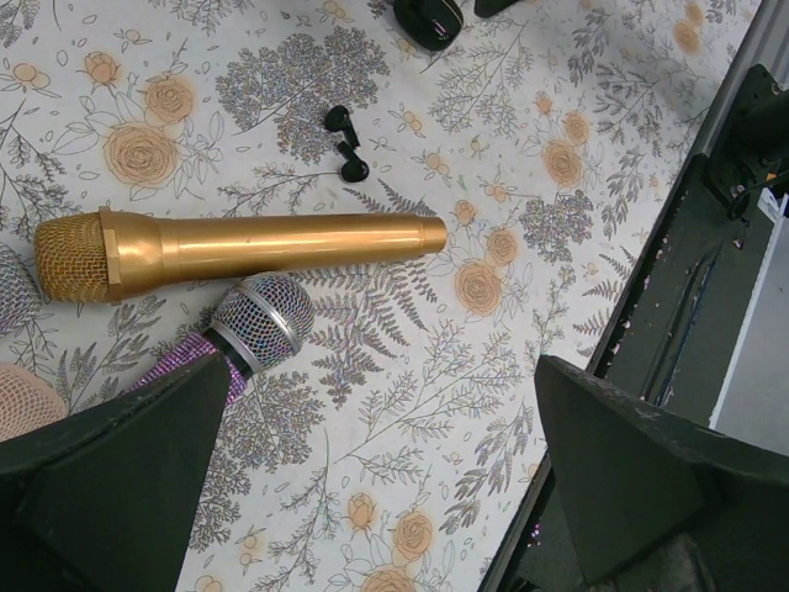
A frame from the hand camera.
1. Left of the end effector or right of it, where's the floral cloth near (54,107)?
Left.
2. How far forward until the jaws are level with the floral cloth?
18.9 cm.
